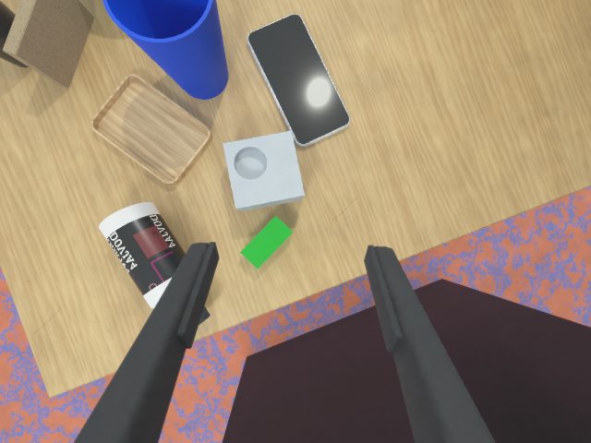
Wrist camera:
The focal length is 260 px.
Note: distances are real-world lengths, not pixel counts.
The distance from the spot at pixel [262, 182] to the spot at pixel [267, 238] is 2.5 inches.
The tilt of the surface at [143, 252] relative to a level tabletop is 13 degrees.
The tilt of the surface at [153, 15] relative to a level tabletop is 84 degrees.
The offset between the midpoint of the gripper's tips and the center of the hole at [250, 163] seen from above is 3.3 inches.
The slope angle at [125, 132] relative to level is 0 degrees.
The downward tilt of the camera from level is 87 degrees.
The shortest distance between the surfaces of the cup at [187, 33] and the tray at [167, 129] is 0.7 inches.
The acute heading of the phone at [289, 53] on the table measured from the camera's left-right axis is 64 degrees.
